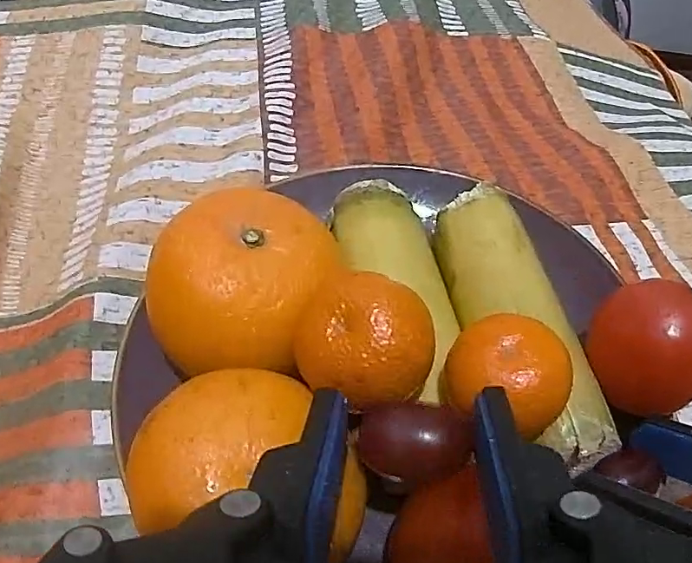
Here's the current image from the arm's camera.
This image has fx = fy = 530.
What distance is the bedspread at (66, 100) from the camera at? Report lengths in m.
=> 0.260 metres.
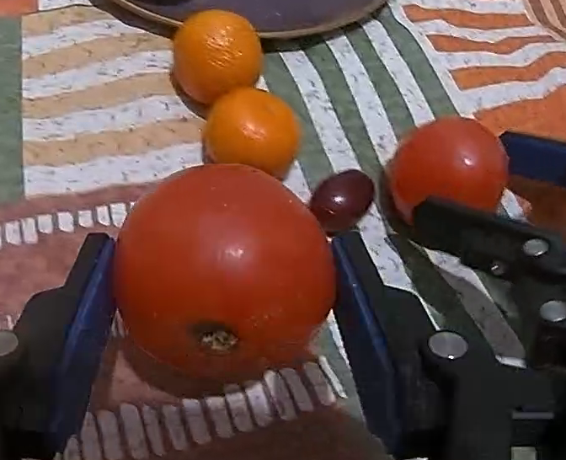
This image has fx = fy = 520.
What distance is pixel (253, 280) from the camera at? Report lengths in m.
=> 0.098 metres.
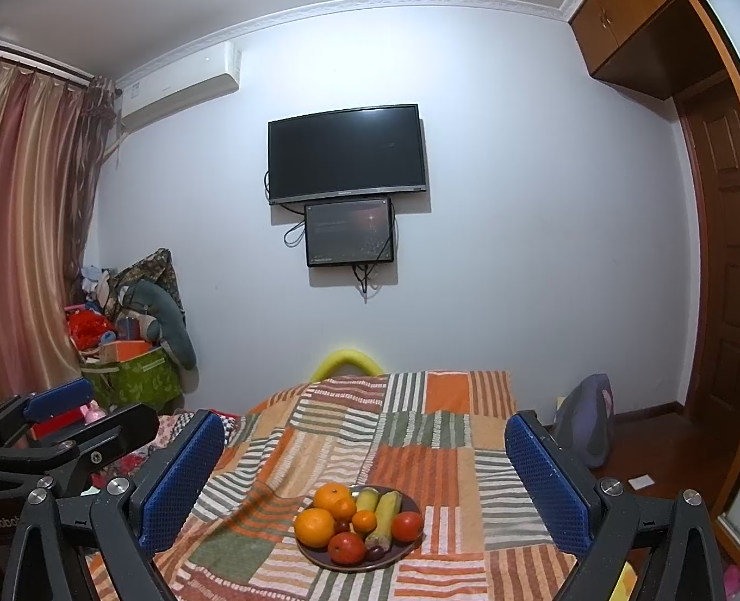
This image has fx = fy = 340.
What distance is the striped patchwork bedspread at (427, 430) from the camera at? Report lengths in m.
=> 0.688 metres.
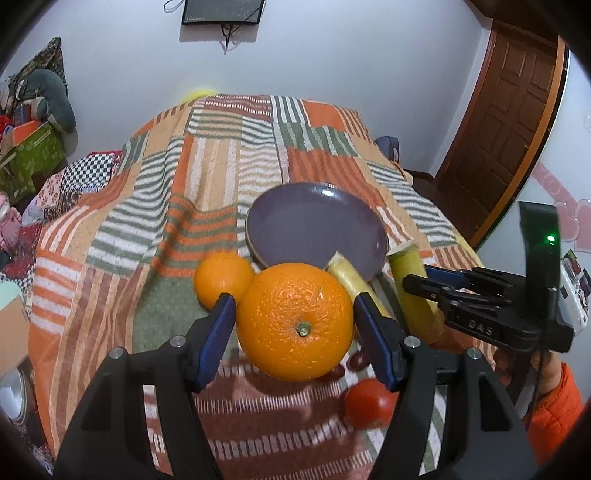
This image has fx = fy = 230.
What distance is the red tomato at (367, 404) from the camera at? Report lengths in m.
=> 0.131 metres.
